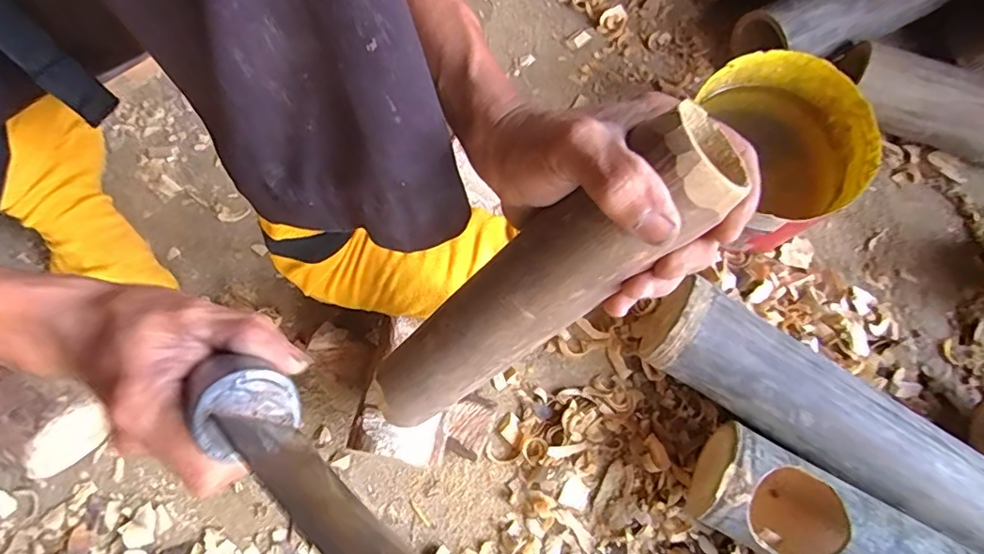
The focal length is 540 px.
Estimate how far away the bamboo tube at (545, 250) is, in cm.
28.1
